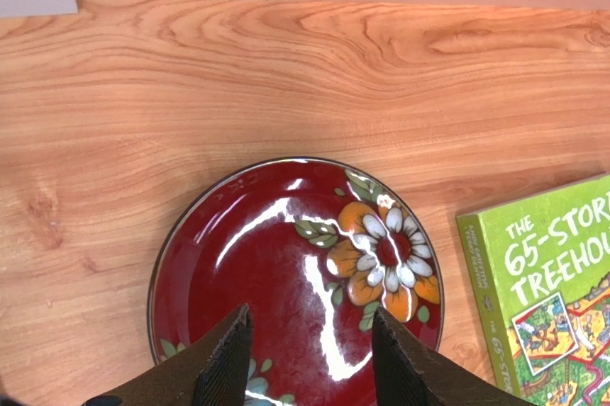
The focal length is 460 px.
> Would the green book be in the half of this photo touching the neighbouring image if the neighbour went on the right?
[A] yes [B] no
[A] yes
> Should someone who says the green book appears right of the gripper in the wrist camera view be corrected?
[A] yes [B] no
[B] no
